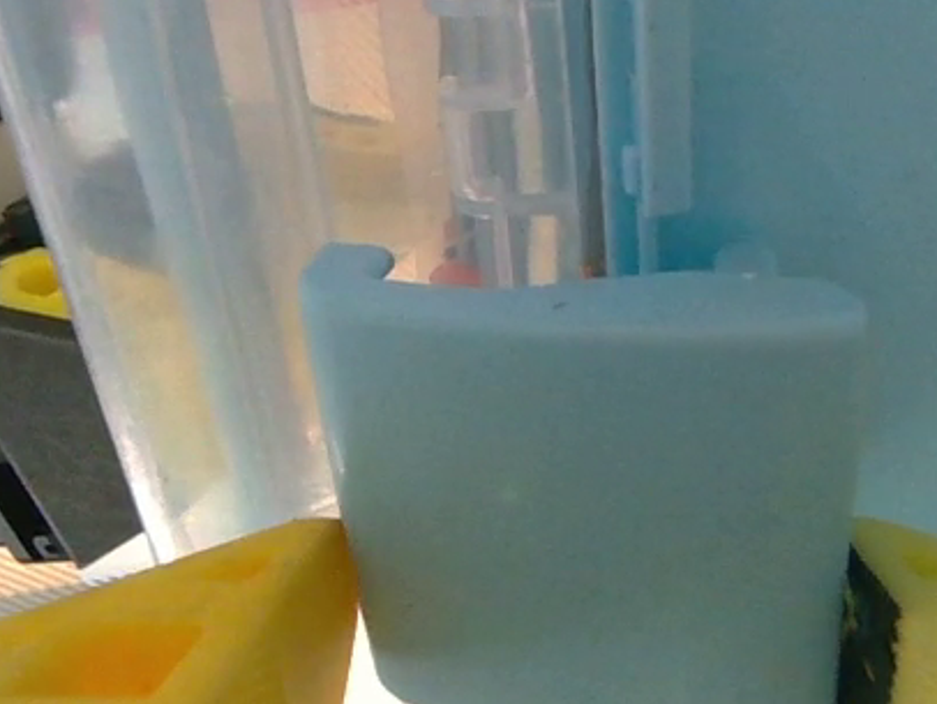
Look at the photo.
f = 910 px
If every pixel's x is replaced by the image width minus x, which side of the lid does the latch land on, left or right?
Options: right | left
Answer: left
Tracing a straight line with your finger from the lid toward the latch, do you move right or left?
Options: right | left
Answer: right
